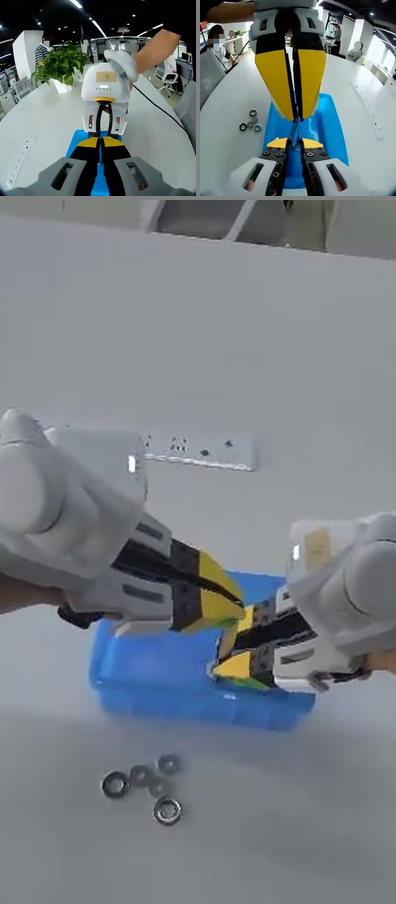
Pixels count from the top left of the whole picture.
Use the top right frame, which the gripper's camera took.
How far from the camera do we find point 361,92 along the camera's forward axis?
319 mm

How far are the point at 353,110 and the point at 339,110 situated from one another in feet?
0.185

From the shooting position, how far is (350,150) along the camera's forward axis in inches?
5.71

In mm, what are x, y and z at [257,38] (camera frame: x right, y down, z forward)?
(-33, -50, 53)

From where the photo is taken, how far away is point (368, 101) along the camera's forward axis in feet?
0.934

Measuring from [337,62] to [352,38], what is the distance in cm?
409.1

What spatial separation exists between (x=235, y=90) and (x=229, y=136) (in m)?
0.152

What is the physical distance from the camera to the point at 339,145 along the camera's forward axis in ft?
0.381

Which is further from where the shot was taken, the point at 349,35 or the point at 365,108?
the point at 349,35

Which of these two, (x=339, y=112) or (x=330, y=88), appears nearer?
(x=339, y=112)

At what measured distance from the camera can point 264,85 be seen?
9.95 inches

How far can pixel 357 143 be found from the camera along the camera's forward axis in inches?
6.15

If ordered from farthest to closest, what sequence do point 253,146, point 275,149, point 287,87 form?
point 253,146
point 275,149
point 287,87

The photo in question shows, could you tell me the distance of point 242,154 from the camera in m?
0.110

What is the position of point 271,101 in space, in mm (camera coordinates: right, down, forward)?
(-68, 10, 212)

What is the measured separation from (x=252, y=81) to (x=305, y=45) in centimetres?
26.3

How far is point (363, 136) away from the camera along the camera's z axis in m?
0.171

